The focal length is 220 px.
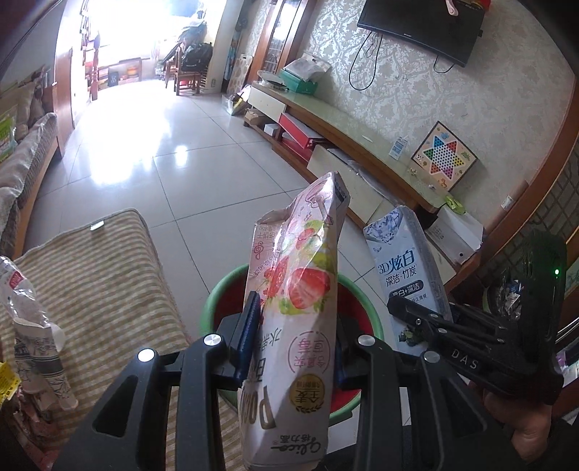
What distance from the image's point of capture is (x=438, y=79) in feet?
2.471

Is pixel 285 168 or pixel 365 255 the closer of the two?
pixel 365 255

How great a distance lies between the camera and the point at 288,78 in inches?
53.01

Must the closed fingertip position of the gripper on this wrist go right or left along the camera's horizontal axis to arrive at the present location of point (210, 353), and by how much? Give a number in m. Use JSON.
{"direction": "left", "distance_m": 0.028}

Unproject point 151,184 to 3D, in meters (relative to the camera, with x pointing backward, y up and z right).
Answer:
(-0.938, 0.302, -0.696)

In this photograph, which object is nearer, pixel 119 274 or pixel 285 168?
pixel 119 274

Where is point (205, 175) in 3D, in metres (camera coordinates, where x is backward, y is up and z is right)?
(-1.088, 0.365, -0.448)

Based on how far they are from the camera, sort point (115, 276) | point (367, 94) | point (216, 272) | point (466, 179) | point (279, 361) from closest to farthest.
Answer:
1. point (279, 361)
2. point (115, 276)
3. point (216, 272)
4. point (466, 179)
5. point (367, 94)

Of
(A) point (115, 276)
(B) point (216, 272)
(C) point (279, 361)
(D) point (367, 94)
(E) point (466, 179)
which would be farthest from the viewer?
(D) point (367, 94)

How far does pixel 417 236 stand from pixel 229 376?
180 millimetres

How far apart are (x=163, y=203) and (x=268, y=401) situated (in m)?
1.025

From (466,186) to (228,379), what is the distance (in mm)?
1315

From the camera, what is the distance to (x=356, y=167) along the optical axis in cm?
101.8

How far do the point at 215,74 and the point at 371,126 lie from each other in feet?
6.959

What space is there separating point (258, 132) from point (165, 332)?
161.1 cm

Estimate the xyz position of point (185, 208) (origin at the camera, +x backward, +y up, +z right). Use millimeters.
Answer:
(-904, 160, -465)

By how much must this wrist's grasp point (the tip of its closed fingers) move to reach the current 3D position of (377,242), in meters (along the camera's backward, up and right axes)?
(-0.068, 0.036, 0.083)

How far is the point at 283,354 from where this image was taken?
0.075m

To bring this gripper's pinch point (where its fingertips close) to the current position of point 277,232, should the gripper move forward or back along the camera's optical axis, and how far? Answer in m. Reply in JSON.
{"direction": "forward", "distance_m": 0.021}

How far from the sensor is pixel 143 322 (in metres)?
0.188

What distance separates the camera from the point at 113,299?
0.620 ft

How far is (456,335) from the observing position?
4.04 inches

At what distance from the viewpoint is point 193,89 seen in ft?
6.806

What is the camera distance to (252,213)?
99.8 centimetres

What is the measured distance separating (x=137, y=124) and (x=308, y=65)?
146.1 cm

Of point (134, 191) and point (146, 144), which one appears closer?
point (134, 191)

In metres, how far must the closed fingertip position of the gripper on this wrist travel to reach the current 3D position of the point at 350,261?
0.892
